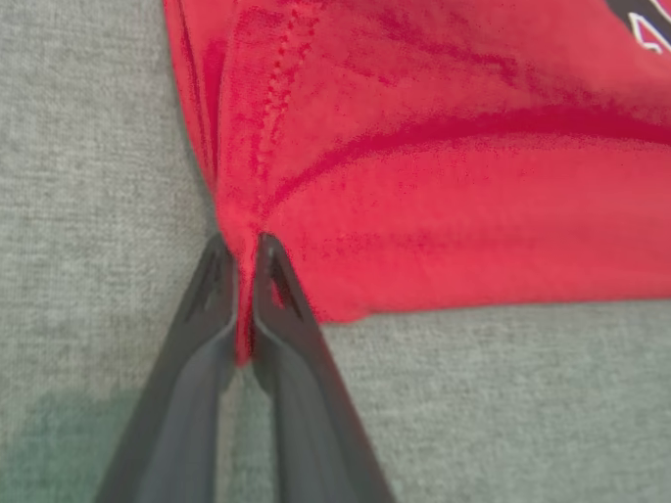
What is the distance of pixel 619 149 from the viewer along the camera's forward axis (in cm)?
15.8

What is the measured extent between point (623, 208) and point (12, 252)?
0.498 ft

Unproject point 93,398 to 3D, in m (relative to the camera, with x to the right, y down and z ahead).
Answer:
(-0.042, 0.026, 0.079)

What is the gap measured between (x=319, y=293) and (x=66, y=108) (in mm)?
65

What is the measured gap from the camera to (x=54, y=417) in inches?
2.95

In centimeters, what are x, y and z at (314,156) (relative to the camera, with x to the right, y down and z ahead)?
(-0.5, -2.2, 10.8)

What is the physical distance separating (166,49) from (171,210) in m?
0.04

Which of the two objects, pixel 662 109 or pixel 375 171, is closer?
pixel 375 171

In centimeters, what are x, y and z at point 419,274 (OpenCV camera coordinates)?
(1.8, 0.5, 11.5)

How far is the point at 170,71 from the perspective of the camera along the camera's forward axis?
0.10m

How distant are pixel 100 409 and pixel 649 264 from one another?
14.3 centimetres

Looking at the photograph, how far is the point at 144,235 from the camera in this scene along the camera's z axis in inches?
3.48

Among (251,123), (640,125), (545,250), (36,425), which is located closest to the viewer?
(36,425)

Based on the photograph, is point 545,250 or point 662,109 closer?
point 545,250

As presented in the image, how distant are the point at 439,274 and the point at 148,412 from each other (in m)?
0.08

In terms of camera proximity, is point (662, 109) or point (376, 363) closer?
point (376, 363)

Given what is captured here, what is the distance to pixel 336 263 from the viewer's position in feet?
0.34

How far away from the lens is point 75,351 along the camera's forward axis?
7.9 cm

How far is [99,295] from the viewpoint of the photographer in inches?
3.25

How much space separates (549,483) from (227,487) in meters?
0.07

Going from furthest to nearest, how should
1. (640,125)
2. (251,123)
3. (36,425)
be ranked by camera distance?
(640,125) > (251,123) > (36,425)

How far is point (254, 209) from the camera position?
95 millimetres

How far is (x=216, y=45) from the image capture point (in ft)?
0.34
